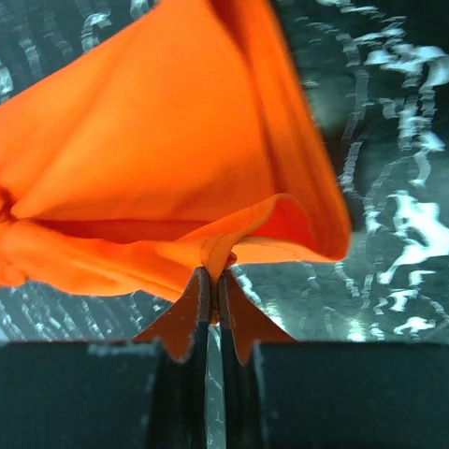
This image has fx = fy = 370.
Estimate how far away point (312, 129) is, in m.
0.184
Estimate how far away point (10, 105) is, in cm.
32.1
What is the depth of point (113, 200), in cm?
29.5
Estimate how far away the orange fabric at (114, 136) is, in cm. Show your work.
Actual span ~ 17.2 cm
Opposite edges: (93, 49), (153, 293)
Span in pixels = sqrt((153 - 93)**2 + (293 - 49)**2) = 251 px
Depth = focal length * actual span / span in pixels = 370 * 17.2 / 251 = 25.4 cm
